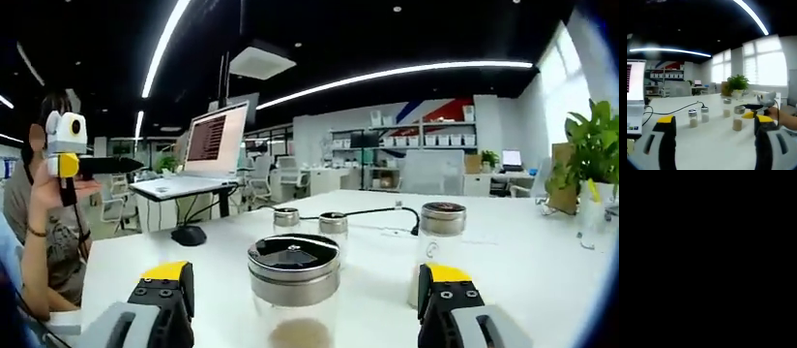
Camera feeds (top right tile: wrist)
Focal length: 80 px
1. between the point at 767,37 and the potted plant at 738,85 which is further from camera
the point at 767,37
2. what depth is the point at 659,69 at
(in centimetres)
around 400 cm
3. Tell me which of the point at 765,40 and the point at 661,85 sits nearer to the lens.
the point at 765,40
